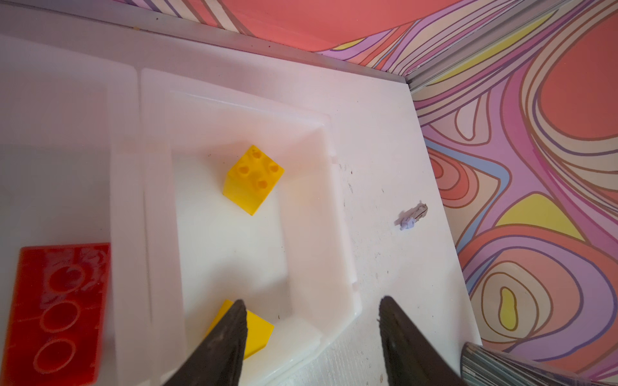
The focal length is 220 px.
If the red brick at 57,310 tows the cube at 252,179 behind it, which way is the pair heading in the image, right or left?
Options: right | left
left
Does nudging the cube at 252,179 on its right side, as the camera sees it, move it farther or closer, relative to the red brick at 57,310?
Options: farther | closer
closer
